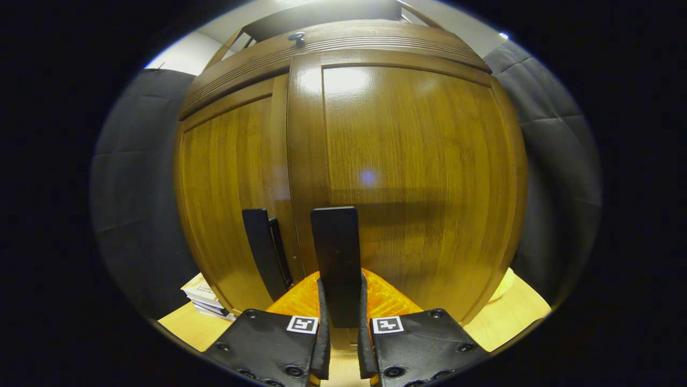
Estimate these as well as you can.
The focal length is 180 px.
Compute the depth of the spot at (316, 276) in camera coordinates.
12.3 centimetres
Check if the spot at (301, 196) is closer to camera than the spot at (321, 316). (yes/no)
No
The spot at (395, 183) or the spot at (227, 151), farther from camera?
The spot at (227, 151)
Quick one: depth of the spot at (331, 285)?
11.6 centimetres
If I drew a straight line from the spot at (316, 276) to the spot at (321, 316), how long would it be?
5.4 centimetres
